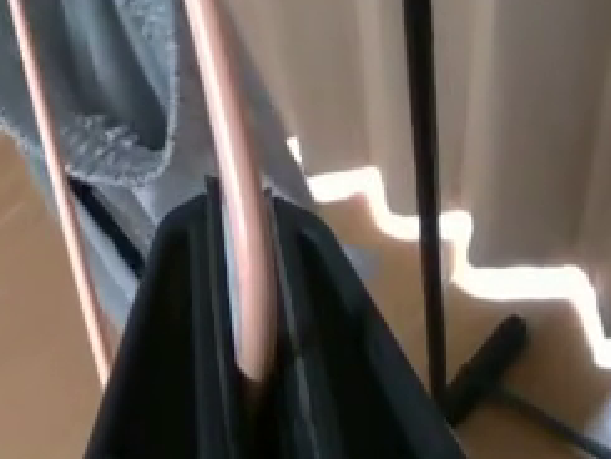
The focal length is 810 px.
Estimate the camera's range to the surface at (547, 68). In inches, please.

37.3 in from the camera.

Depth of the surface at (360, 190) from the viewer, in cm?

About 139.2 cm from the camera.

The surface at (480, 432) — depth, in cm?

Looks like 113.5 cm.

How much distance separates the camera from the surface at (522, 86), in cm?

Roughly 99.2 cm.

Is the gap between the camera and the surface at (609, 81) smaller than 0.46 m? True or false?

false

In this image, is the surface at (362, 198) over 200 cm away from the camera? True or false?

false

